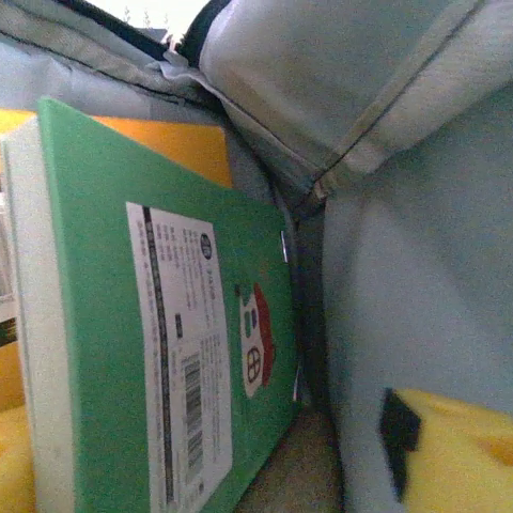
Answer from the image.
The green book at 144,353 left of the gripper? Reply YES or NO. YES.
